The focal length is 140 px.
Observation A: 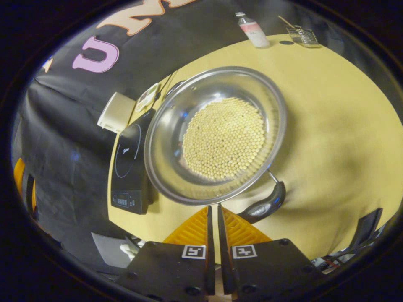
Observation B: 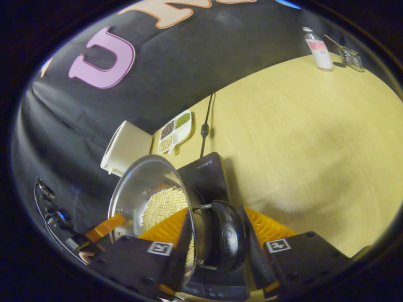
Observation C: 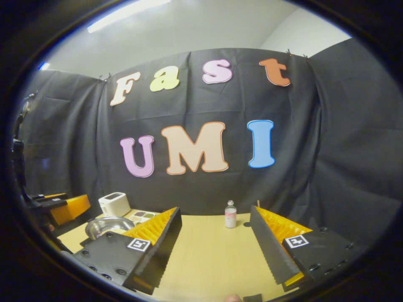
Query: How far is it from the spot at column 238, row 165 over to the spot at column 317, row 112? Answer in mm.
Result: roughly 643 mm
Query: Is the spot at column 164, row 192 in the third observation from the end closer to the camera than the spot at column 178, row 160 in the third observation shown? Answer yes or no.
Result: yes
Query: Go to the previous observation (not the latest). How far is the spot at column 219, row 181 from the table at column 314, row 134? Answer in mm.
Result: roughly 201 mm
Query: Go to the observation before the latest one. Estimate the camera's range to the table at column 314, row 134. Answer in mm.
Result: roughly 181 mm
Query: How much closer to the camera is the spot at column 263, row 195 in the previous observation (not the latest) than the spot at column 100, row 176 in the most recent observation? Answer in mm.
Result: 711 mm
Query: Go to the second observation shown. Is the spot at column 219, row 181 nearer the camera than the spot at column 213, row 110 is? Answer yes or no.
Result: yes
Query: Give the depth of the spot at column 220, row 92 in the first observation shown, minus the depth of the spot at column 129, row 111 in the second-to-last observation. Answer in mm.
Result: -234 mm
